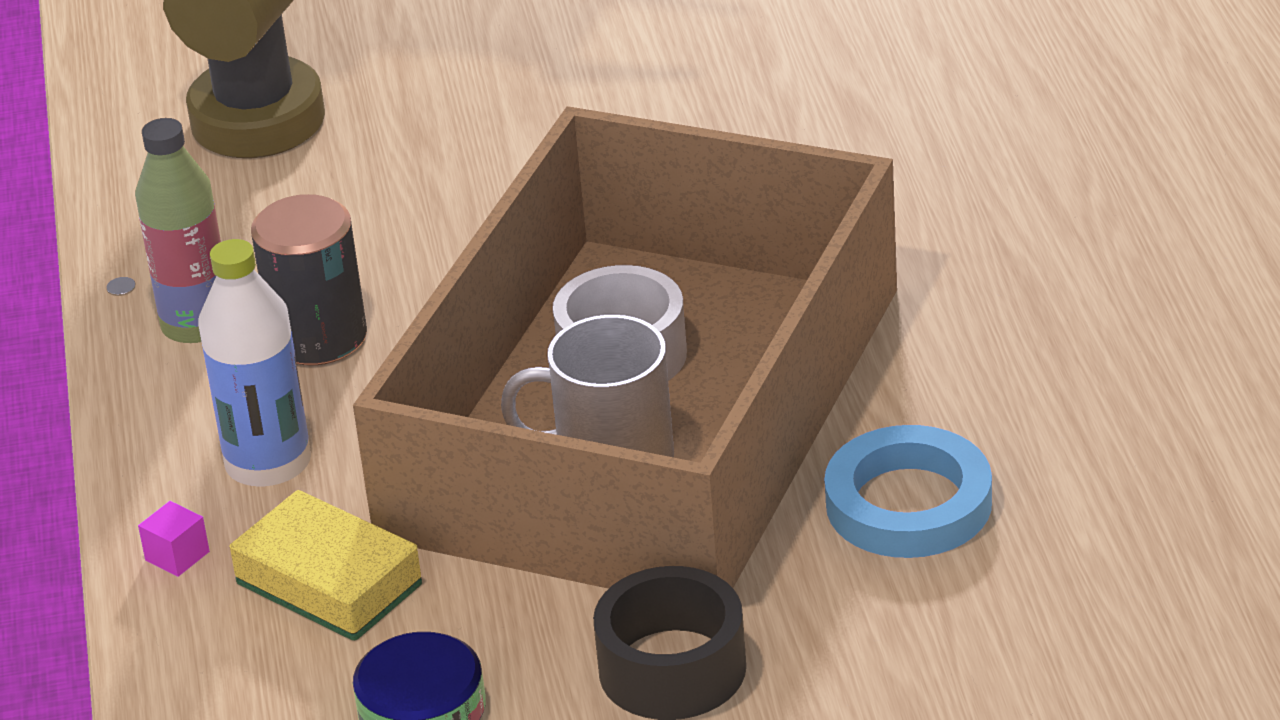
depth offset the spot at pixel (33, 714) relative to the bottle at (252, 372): 1.3 metres
sensor-to-spot at pixel (1267, 350) distance: 2.6 metres
the coin at (121, 286) depth: 2.7 metres
spatial distance the coin at (121, 286) to the bottle at (252, 372): 0.3 metres
closer to viewer the spot at pixel (675, 254) vs the can at (420, 679): the can at (420, 679)
range to the spot at pixel (233, 431): 2.5 metres
